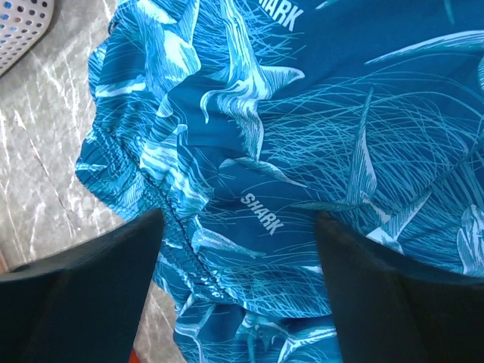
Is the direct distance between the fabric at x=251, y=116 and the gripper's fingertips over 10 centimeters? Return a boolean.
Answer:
False
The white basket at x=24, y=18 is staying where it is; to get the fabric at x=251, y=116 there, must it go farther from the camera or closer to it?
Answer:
Farther
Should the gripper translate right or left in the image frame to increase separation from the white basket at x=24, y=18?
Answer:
Right
